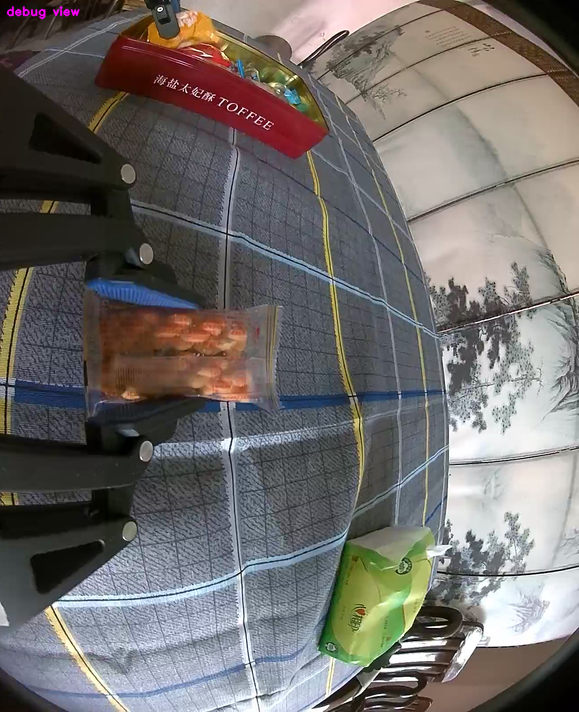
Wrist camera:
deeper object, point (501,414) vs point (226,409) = Point (501,414)
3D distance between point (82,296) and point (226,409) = 9.1 cm
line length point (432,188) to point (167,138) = 114.4 cm
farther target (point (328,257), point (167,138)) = Point (328,257)
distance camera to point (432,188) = 83.9 cm
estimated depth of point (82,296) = 10.0 cm
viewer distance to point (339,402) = 19.7 cm
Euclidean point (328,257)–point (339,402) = 13.0 cm
